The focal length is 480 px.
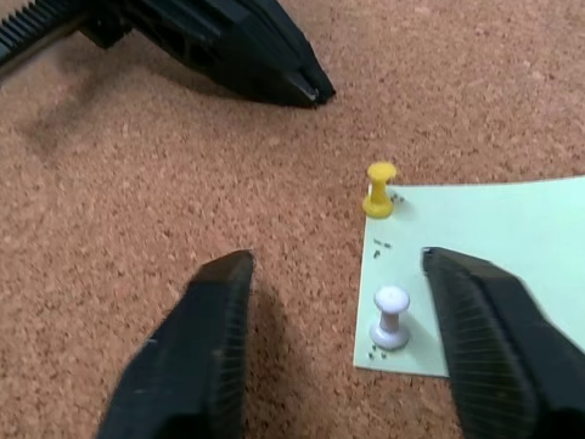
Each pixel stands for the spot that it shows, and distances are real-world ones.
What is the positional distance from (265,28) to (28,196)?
84 mm

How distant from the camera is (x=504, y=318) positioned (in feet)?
0.226

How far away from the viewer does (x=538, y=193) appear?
0.392 ft

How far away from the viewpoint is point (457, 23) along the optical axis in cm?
17.2

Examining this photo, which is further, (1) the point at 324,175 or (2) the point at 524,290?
(1) the point at 324,175

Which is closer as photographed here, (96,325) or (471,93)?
(96,325)

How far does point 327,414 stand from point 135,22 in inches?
5.12

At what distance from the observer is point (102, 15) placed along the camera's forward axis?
161mm

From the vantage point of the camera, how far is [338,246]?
4.58 inches

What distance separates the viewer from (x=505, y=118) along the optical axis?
0.138 m

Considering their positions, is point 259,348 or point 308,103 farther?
point 308,103

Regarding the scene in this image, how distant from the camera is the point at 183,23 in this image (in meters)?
0.138

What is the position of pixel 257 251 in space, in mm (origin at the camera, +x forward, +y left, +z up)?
(118, 9, -8)

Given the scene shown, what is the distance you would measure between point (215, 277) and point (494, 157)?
3.41 inches

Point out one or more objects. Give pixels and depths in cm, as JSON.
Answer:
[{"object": "pale green note", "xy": [541, 271], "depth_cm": 10.6}]

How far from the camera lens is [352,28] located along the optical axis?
0.176m

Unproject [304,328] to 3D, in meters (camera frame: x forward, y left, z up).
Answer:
(0.104, -0.003, -0.024)

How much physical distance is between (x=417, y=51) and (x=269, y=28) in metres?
0.055
